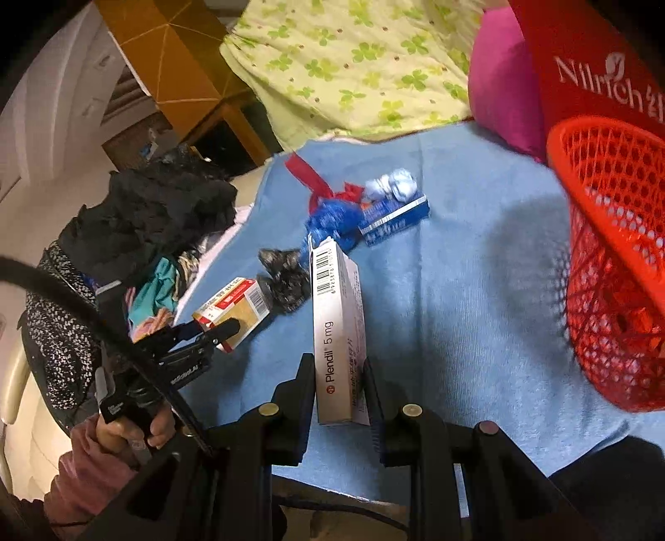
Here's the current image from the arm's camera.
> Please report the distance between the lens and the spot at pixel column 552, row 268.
Estimated at 18.0 cm.
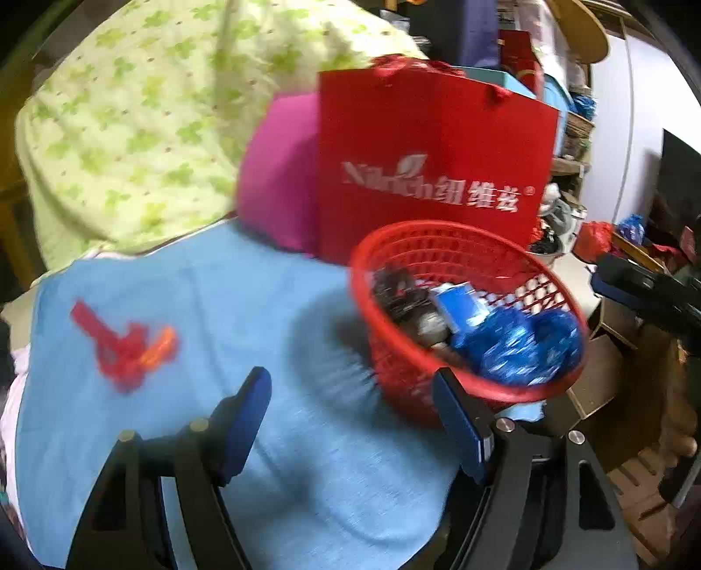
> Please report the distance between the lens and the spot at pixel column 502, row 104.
Estimated at 21.5 cm.
